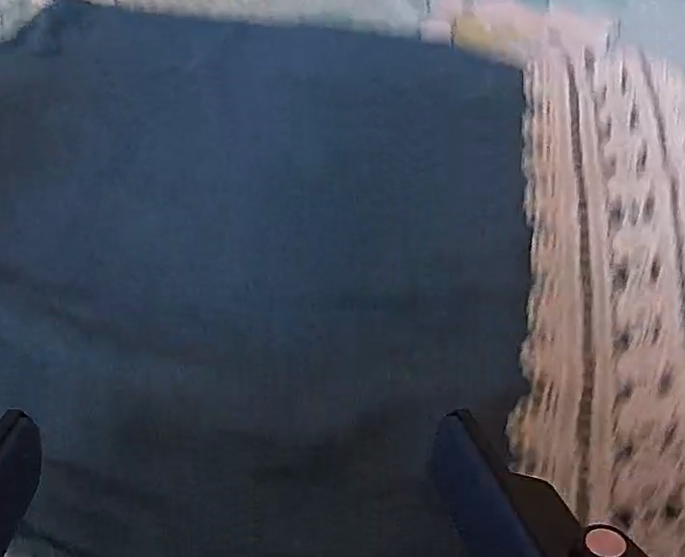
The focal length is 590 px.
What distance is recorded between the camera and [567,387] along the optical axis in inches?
5.86

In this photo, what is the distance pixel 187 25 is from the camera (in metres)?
0.242

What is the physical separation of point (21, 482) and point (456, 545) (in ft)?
0.300

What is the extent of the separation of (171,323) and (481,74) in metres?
0.152

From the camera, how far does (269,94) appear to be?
0.210 meters

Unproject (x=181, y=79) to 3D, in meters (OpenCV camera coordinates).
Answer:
(-0.061, -0.078, 0.217)

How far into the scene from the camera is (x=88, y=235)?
17.0 cm

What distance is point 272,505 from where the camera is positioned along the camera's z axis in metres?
0.127

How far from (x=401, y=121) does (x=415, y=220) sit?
1.76 inches

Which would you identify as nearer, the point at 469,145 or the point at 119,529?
the point at 119,529

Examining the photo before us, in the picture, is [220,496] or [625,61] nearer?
[220,496]

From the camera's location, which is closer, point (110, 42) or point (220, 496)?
point (220, 496)

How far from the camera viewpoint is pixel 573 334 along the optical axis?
0.520 feet

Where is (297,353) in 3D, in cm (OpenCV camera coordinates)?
(-1.1, 1.9, 14.9)

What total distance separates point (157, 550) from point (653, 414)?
131 mm

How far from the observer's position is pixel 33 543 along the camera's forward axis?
0.121 m

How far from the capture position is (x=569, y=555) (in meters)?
0.075
